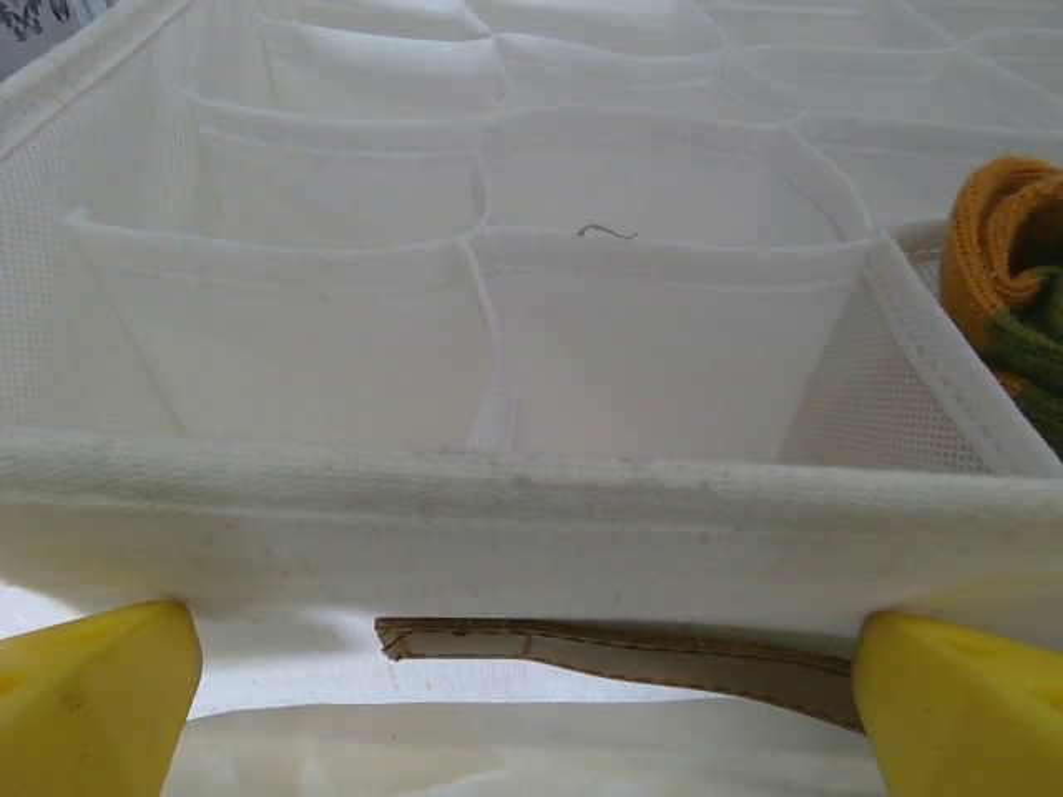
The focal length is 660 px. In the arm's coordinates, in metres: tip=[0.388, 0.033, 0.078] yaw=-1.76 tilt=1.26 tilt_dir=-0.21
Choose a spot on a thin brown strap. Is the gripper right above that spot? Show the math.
Thin brown strap: at (631, 653)
Going straight down, the gripper lands at: (526, 642)
Offset right in the picture ≈ 0.015 m
Offset up in the picture ≈ 0.000 m
Picture right, in the arm's axes = (cos(yaw), sin(yaw)) = (cos(-1.76), sin(-1.76)) = (-0.188, -0.982)
Picture up, in the arm's axes = (-sin(yaw), cos(yaw)) = (0.982, -0.188)
Move = offset right · picture right + offset up · picture up = 0.015 · (-0.188, -0.982) + 0.000 · (0.982, -0.188) = (-0.003, -0.015) m
Target = tip + move = (0.388, 0.033) + (-0.003, -0.015) = (0.385, 0.018) m
Length of the move = √((-0.003)² + (-0.015)²) = 0.015 m
Lined up (within 0.02 m)? 0.015 < 0.02, so yes
